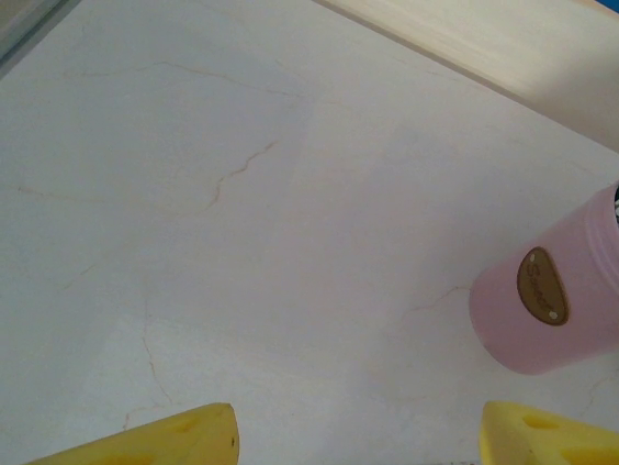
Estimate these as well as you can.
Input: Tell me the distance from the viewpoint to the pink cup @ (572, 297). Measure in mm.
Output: around 283 mm
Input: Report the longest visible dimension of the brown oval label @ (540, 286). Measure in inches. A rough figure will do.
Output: around 2 in
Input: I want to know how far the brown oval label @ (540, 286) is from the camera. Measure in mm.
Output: around 303 mm
